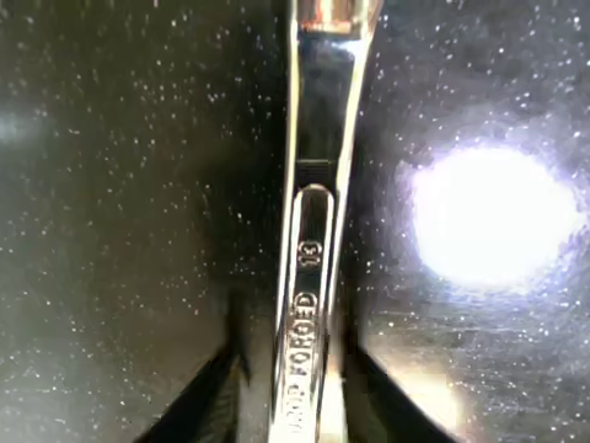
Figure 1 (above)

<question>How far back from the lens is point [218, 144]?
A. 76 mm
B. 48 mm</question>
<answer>A</answer>
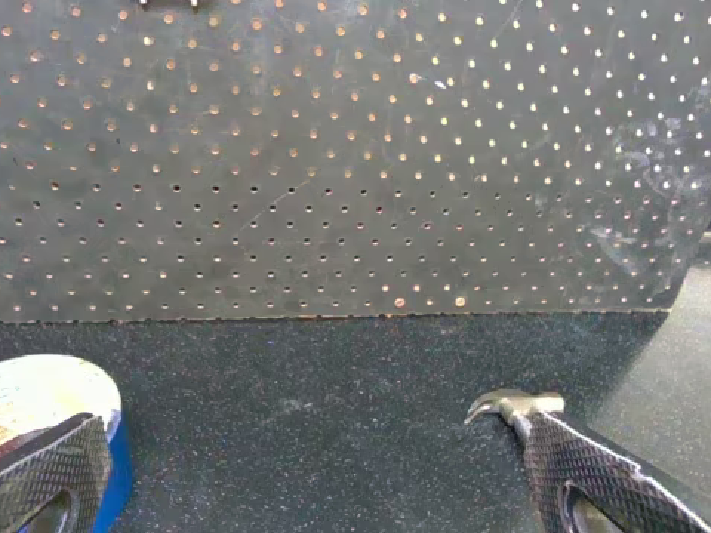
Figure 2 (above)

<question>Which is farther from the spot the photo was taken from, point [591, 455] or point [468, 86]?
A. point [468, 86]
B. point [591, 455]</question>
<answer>A</answer>
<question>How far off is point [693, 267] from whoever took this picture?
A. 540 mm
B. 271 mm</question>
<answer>A</answer>
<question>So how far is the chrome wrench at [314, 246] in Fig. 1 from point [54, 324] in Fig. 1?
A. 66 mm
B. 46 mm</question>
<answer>A</answer>
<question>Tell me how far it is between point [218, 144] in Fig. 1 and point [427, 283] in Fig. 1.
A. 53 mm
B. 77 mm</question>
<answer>A</answer>
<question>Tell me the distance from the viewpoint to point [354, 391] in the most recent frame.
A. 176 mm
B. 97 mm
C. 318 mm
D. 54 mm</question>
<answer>C</answer>
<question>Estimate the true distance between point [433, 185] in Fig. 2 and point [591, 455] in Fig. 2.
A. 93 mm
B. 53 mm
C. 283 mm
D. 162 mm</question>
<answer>C</answer>
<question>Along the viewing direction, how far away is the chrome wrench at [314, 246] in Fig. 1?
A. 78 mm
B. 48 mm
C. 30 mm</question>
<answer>A</answer>
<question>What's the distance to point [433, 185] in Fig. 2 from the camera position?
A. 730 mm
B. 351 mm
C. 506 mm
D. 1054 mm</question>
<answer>B</answer>
